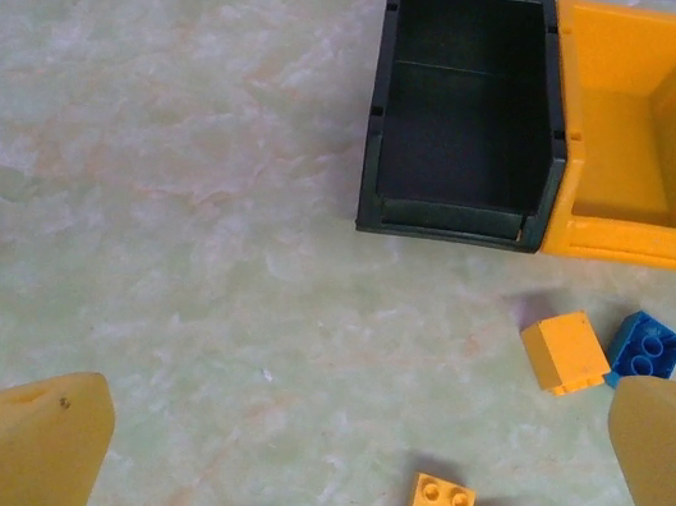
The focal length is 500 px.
Query: Which vertical rule-of-thirds line is the yellow brick located at x=562, y=346 nearer to: left or right?
Result: right
Query: If a hook dragged the black bin located at x=465, y=145 horizontally until it lined up with the picture's centre, would it move right or left?
Result: left
